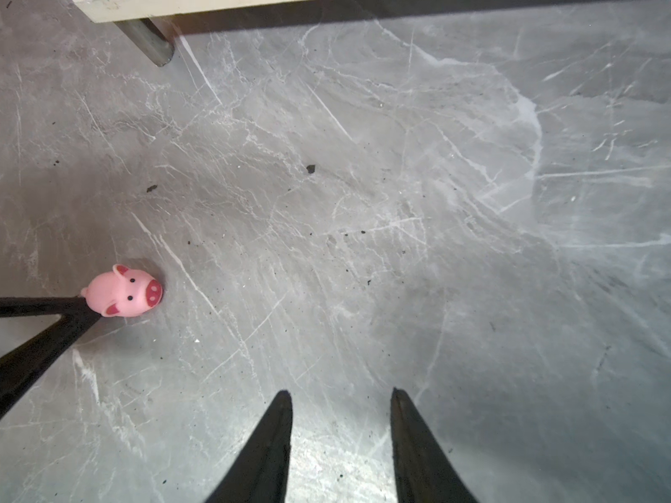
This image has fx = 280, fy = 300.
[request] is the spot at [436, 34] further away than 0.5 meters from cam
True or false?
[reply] False
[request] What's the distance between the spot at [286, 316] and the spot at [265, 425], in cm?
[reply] 10.4 centimeters
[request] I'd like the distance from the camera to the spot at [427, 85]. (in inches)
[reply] 7.5 inches
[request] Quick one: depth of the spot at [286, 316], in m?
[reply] 0.181 meters
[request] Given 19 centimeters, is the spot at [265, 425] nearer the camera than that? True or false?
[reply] True
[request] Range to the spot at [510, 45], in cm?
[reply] 17.9 centimeters
